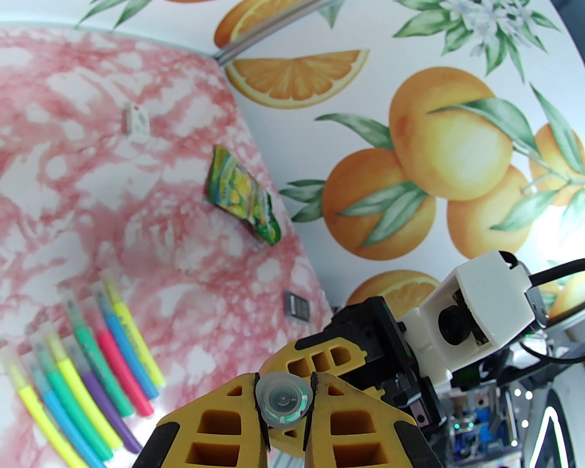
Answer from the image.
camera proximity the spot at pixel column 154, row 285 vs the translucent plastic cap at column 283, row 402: The translucent plastic cap at column 283, row 402.
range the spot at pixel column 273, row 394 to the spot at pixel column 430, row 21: 76 centimeters.
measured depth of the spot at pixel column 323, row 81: 64 centimeters.
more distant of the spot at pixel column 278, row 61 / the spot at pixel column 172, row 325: The spot at pixel column 278, row 61.
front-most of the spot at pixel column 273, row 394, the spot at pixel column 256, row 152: The spot at pixel column 273, row 394.
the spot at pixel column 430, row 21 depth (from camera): 50 centimeters.
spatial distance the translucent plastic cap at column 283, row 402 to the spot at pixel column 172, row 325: 29 centimeters.
